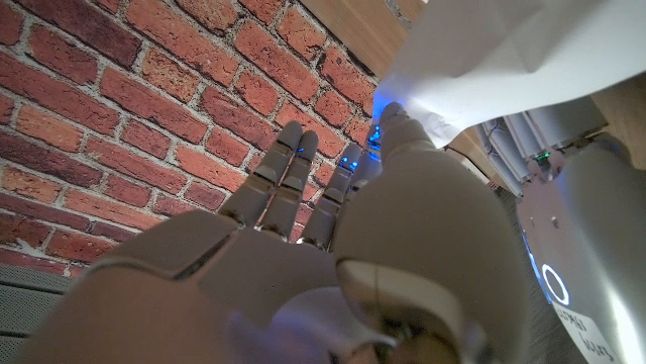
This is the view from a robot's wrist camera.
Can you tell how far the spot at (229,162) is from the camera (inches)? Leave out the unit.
20.9
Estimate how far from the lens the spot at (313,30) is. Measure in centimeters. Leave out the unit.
44.8
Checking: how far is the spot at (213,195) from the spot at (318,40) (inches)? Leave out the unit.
16.2
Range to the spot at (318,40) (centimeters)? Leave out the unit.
45.8
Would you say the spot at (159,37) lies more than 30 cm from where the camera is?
Yes.
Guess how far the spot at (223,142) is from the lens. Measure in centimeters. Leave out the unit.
50.5
